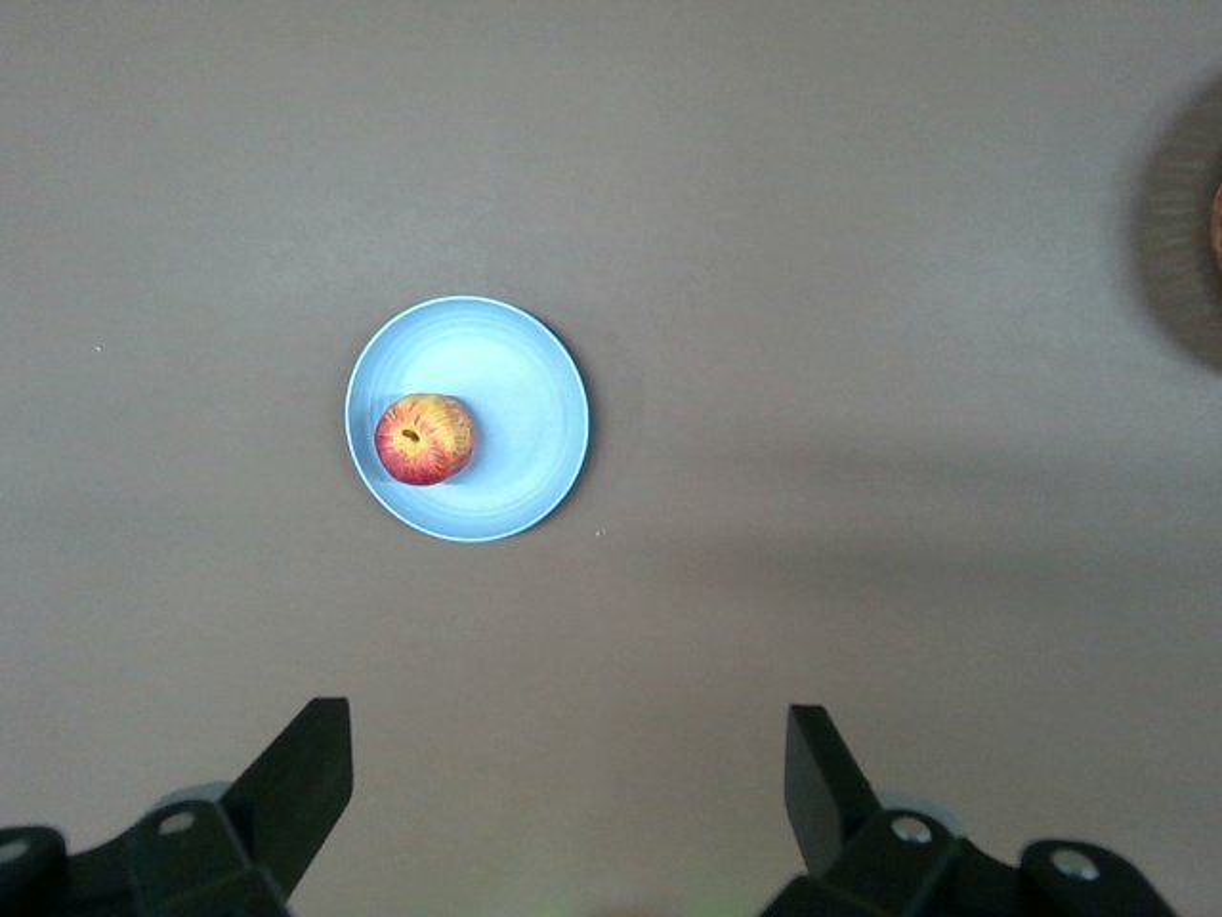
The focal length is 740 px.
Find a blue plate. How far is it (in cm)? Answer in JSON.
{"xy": [472, 348], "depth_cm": 60.8}
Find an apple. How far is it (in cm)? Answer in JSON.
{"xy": [426, 434], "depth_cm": 56.2}
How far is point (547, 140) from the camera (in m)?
0.585
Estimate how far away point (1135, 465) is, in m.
0.604
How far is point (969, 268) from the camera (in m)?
0.586
